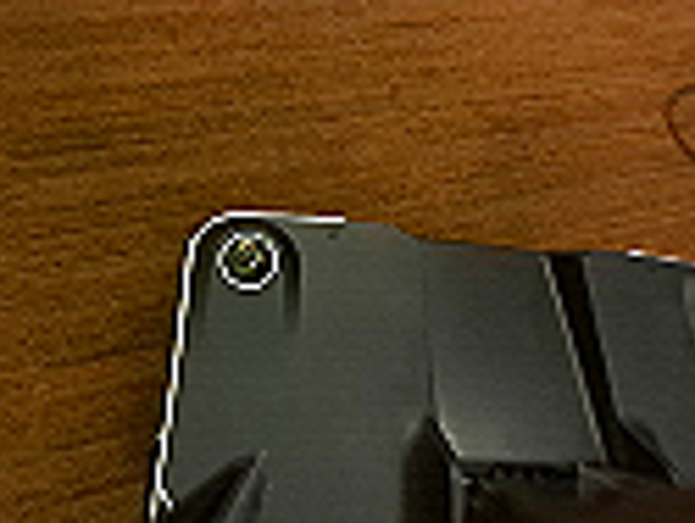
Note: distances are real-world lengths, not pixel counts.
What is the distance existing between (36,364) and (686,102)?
1227 mm

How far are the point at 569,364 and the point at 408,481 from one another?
8.72 inches

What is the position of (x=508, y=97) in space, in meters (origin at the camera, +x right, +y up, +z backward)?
(0.300, 0.306, -0.946)

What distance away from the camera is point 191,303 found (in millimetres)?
438

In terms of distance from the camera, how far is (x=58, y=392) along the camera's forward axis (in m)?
0.653

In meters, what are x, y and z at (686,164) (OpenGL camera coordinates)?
(0.646, 0.186, -0.974)

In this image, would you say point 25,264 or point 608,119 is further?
point 608,119

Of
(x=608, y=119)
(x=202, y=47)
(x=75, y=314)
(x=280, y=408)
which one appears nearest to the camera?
(x=280, y=408)

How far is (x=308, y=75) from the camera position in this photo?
86.2 cm

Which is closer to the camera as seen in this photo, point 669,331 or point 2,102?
point 669,331

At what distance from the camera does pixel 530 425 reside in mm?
492

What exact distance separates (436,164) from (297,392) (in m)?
0.558

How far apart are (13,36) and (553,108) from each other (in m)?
0.929

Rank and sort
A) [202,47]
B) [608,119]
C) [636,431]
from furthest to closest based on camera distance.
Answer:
[608,119] → [202,47] → [636,431]

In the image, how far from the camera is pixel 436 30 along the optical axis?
0.945 metres

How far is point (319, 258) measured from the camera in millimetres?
477

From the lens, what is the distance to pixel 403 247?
1.653 feet

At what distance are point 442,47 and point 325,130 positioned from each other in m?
0.293

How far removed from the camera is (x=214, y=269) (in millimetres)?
450

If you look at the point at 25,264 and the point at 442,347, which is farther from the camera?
the point at 25,264

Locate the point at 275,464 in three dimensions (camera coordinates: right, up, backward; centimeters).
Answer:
(-5.9, -16.6, -41.1)

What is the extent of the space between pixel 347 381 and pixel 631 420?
288mm

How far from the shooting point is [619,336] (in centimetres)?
53.2
